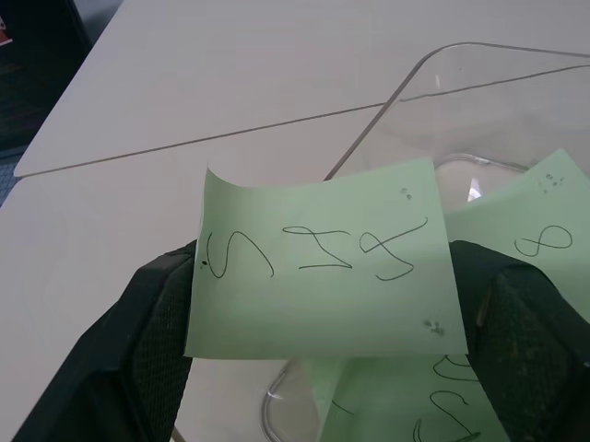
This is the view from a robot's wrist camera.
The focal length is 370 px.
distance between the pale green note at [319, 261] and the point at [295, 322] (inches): 0.6
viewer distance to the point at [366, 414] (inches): 3.9
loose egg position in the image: Not in frame.
